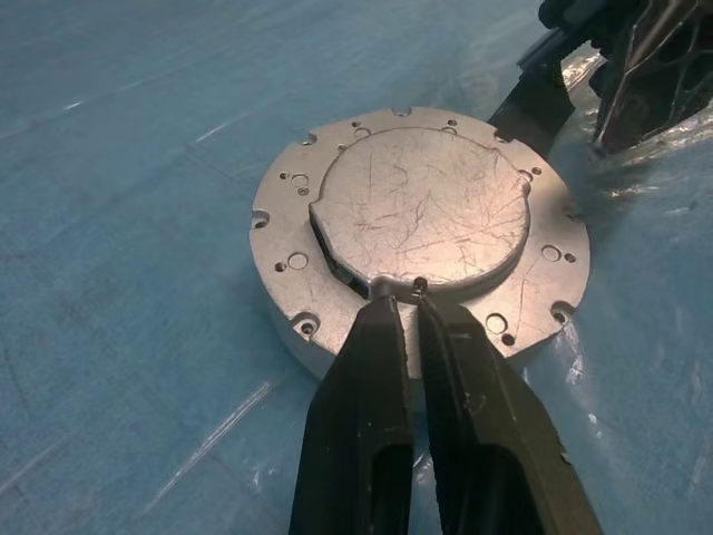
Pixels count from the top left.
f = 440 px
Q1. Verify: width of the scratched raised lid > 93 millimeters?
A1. no

